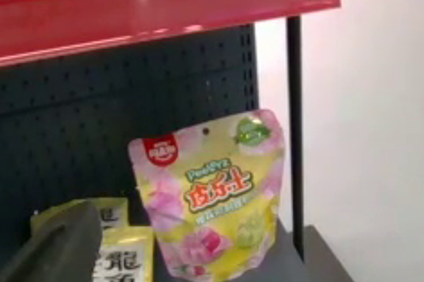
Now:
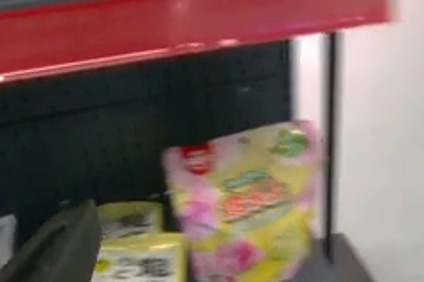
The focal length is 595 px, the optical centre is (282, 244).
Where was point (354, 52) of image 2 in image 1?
[316, 45]
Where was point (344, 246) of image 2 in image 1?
[314, 239]
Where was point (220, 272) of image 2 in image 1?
[188, 262]
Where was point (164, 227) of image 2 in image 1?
[130, 220]
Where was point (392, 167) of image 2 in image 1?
[360, 160]
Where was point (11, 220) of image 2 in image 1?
out of view
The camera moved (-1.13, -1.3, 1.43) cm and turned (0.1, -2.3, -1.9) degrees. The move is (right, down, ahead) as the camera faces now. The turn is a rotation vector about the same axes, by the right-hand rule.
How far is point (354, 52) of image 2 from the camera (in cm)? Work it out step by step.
In image 1: (316, 45)
Lens distortion: small
With the camera's turn undone = (316, 45) rotated by (-0.1, 2.3, 1.9) degrees = (347, 47)
Parallax in x = 347 - 354 = -7 px, too small to triangulate
Depth ≈ 201.0 cm
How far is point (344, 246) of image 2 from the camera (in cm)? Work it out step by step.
In image 1: (314, 239)
Lens distortion: small
With the camera's turn undone = (314, 239) rotated by (-0.1, 2.3, 1.9) degrees = (338, 241)
Parallax in x = 338 - 344 = -6 px, too small to triangulate
Depth ≈ 140.5 cm
